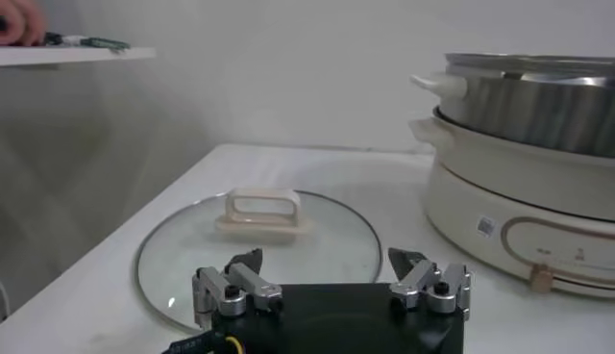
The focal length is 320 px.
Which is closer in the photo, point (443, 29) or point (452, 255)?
point (452, 255)

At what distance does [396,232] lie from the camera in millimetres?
428

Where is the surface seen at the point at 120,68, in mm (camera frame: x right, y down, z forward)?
(-447, -270, 751)

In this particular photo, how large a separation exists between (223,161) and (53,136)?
0.541 metres

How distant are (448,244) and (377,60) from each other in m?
0.431

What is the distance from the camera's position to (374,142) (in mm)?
739

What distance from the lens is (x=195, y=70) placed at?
0.730 meters

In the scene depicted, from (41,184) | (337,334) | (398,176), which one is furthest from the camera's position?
(41,184)

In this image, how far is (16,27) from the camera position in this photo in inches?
16.94

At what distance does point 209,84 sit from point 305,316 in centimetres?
70.0

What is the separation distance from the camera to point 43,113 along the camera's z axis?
82.4 centimetres

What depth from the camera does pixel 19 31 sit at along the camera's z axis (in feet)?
1.425

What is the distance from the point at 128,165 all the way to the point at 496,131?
86.4cm

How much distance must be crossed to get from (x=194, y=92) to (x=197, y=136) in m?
0.106

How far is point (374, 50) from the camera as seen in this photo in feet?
2.174

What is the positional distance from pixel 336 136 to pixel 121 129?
1.819 feet

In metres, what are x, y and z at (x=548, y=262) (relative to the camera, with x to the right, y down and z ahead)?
(0.234, 0.077, 0.305)

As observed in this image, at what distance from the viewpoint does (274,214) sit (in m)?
0.383

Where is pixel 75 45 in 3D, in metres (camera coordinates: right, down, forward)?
(-0.392, -0.230, 0.530)

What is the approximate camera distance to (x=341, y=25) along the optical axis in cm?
65.3

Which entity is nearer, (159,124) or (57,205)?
(159,124)

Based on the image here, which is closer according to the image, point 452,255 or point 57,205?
point 452,255

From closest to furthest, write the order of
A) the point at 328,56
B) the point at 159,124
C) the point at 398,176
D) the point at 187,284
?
the point at 187,284, the point at 398,176, the point at 328,56, the point at 159,124
